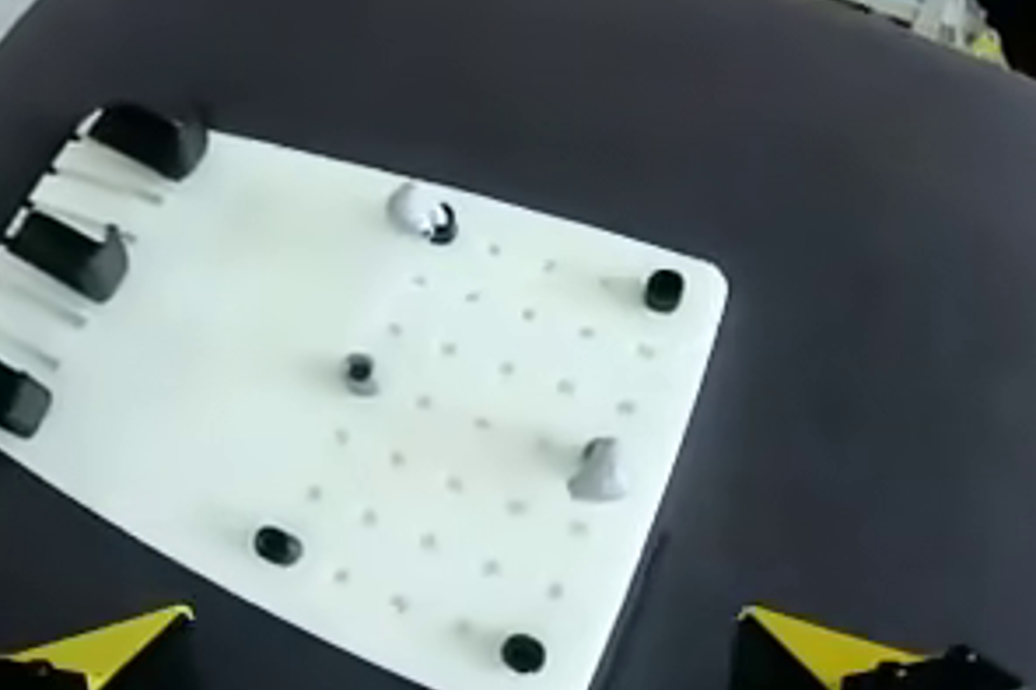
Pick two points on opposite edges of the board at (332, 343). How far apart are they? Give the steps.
Actual size ~ 14.2 cm
Edge pixels: (232, 594), (399, 178)
Size in pixels = sqrt((399 - 232)**2 + (594 - 178)**2) = 448 px
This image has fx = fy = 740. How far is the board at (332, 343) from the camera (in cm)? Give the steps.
Depth = focal length * actual size / size in pixels = 740 * 14.2 / 448 = 23.5 cm
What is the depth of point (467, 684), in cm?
19.9
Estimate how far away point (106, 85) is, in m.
0.33
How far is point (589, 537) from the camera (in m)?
0.21
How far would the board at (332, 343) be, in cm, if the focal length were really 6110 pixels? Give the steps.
Depth = focal length * actual size / size in pixels = 6110 * 14.2 / 448 = 193.7 cm
